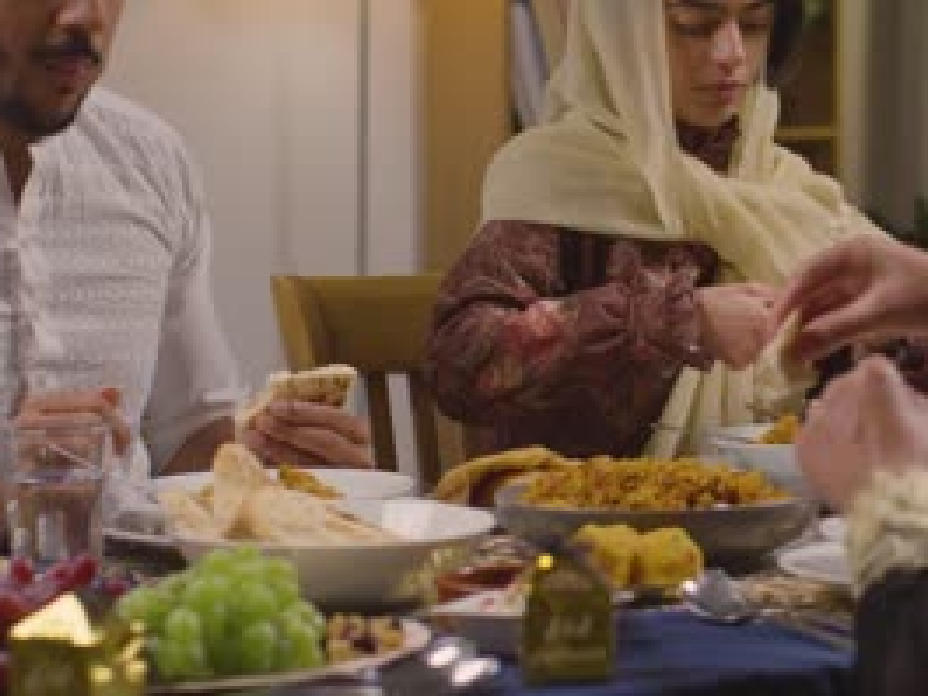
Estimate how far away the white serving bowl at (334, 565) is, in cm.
204.7
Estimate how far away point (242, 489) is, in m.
2.16
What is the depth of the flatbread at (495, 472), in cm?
253.1
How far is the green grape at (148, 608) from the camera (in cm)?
181.1
